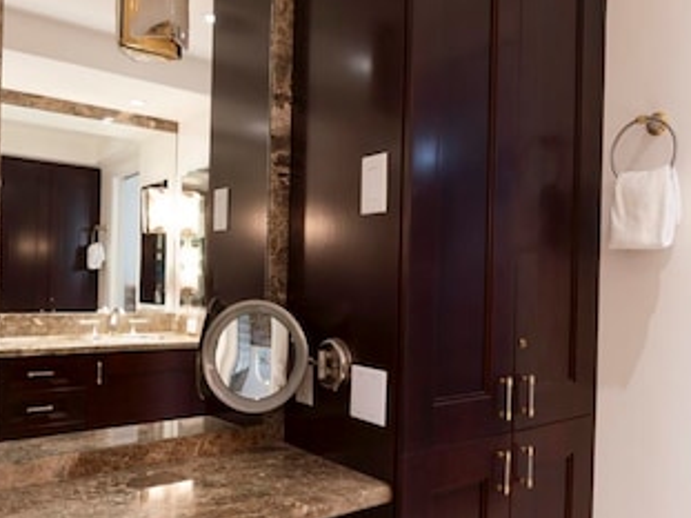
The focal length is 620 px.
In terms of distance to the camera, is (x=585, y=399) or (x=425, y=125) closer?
(x=425, y=125)

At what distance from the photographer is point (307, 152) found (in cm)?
168

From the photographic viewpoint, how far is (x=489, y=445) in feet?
4.97

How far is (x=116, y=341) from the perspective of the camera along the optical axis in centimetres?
160

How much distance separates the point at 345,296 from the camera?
153 cm

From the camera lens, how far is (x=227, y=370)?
1534 mm

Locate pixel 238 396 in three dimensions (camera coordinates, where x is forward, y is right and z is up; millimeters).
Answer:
(1503, -248, -333)

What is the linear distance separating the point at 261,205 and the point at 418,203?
51 cm

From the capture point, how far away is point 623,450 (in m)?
1.71

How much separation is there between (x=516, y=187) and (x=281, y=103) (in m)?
0.67

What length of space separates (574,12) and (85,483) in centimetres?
176

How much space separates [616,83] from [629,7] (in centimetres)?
22

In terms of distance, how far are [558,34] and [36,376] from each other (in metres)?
1.58

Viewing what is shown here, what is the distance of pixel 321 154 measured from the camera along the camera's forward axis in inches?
64.2

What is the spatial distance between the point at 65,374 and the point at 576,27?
1.63m

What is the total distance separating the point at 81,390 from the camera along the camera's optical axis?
1505 mm

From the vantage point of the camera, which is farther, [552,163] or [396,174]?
[552,163]

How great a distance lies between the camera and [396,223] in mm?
1376

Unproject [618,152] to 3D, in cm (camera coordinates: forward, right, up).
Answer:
(180, 83, 32)

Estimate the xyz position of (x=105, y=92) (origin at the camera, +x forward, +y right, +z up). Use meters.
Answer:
(1.62, -0.58, 0.41)
